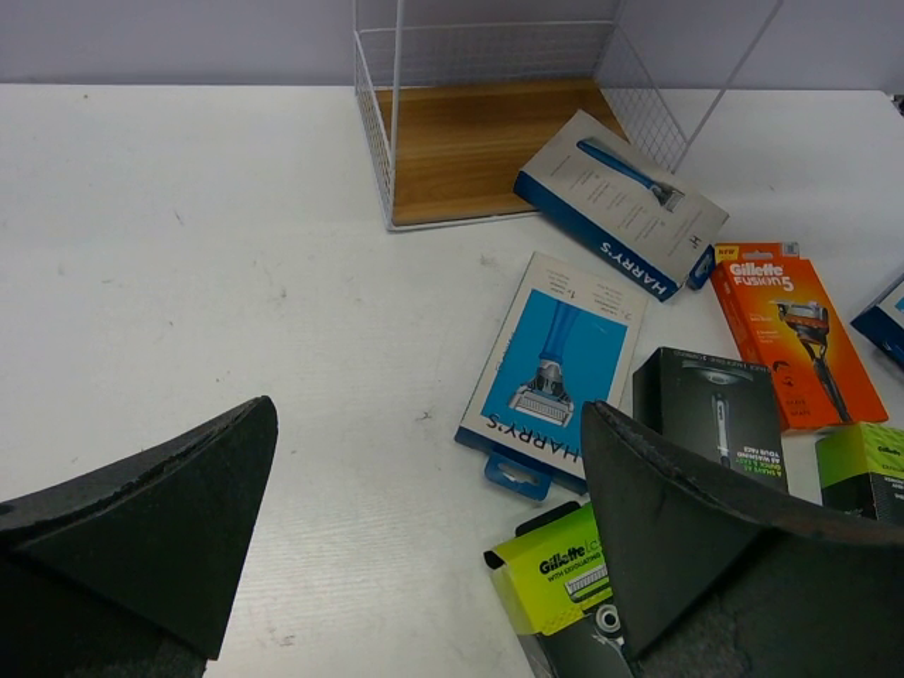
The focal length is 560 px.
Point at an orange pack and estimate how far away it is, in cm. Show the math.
Location: (786, 325)
Opposite edges: (743, 243), (834, 423)
Span in pixels = √((834 - 743)² + (423 - 243)²) = 202 px
Actual span ≈ 19.5 cm
Depth = focal length · actual span / span in pixels = 560 · 19.5 / 202 = 54.1 cm
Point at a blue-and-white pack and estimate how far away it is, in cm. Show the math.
Location: (588, 180)
Opposite edges: (542, 147), (710, 269)
Span in pixels = √((710 - 542)² + (269 - 147)²) = 208 px
Actual span ≈ 20.7 cm
Depth = focal length · actual span / span in pixels = 560 · 20.7 / 208 = 55.7 cm
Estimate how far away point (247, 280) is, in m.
0.497
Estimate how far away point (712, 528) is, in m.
0.076
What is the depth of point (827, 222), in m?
0.621
